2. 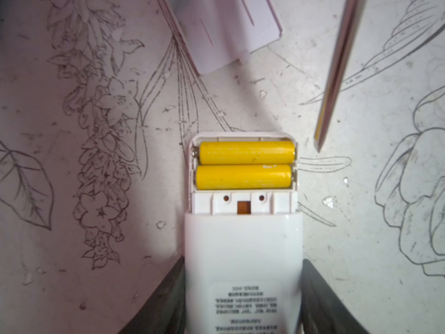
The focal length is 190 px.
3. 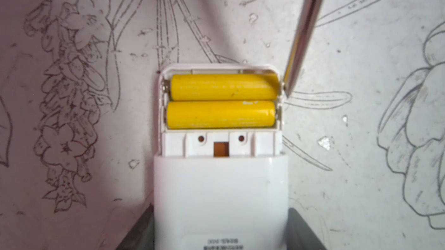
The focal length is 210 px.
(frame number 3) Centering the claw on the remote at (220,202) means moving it 0.1 centimeters to the right and 1.9 centimeters up.
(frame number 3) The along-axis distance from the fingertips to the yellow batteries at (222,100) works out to 1.6 centimeters.
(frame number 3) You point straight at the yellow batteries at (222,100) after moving 0.2 centimeters to the right and 4.8 centimeters up.
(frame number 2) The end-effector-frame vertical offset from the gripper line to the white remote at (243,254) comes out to 1.9 centimeters up.
